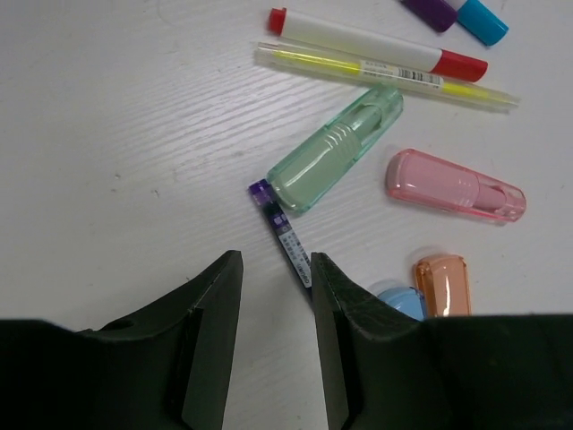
- Which horizontal direction in the camera image points from the yellow pen @ x=385, y=73 toward the thin purple pen @ x=285, y=231: right or left?
- left
- Is the strip of image to the left of the pink case @ x=455, y=185 wider than the strip to its right?
- yes
- Where, right or left, would the pink case @ x=455, y=185 be in a top-bottom flipped copy of the picture?
- right
